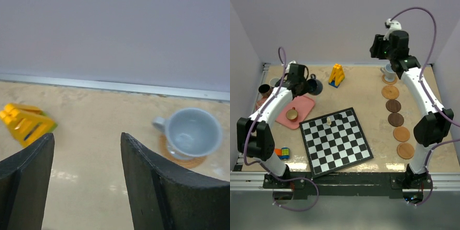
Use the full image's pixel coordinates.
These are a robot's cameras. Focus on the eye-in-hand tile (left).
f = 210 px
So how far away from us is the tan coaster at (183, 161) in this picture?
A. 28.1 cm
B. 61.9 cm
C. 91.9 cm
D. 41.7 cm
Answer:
D
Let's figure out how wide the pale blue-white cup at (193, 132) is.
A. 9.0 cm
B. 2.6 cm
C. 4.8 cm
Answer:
A
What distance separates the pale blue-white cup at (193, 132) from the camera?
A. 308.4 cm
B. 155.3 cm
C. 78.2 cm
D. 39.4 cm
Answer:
D
